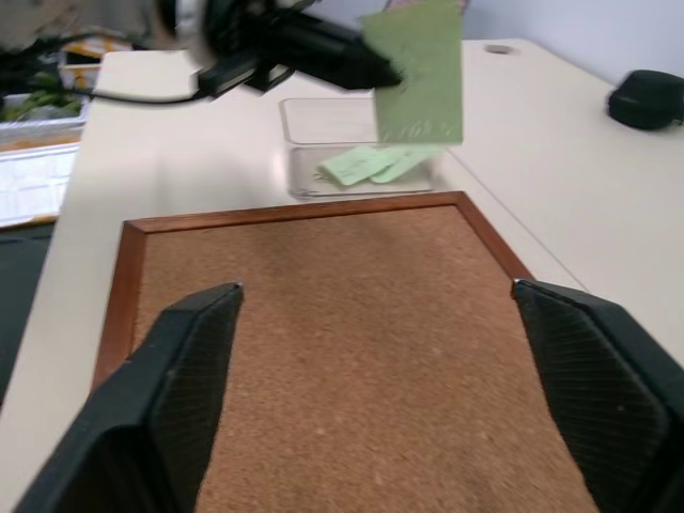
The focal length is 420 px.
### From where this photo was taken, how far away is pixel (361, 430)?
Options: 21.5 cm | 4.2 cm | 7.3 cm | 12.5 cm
21.5 cm

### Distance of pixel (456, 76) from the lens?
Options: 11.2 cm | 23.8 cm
23.8 cm

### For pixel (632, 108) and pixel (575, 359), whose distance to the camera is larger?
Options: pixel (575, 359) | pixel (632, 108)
pixel (632, 108)

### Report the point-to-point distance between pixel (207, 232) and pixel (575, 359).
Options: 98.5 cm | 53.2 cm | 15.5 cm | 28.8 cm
28.8 cm

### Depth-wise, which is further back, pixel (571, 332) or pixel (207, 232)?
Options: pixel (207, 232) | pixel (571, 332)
pixel (207, 232)

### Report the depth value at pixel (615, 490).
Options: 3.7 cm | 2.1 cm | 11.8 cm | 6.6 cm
6.6 cm

